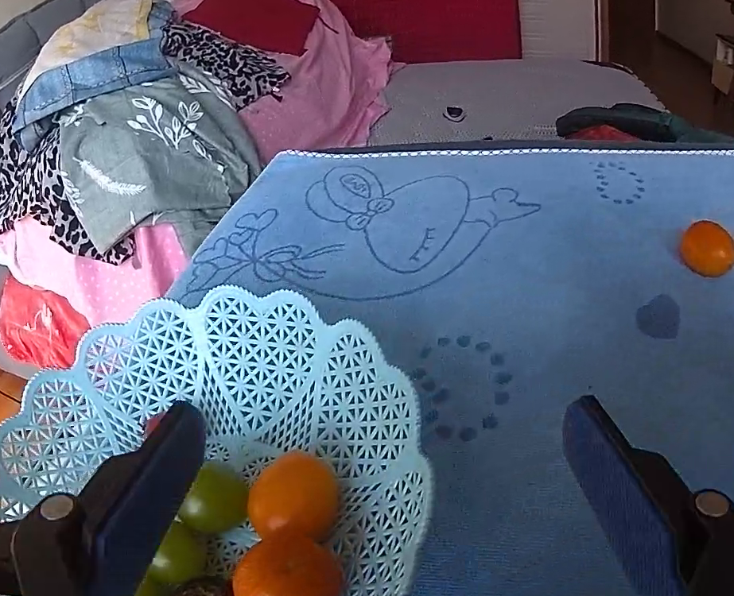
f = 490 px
What's the depth of the spot at (203, 32) in this frame? Answer: 117.0 centimetres.
What's the depth to the spot at (203, 373)? Answer: 25.3 centimetres.
distance from camera to the spot at (668, 546)? Answer: 6.2 centimetres.
Depth reading at the spot at (79, 282)? Answer: 86.1 centimetres.
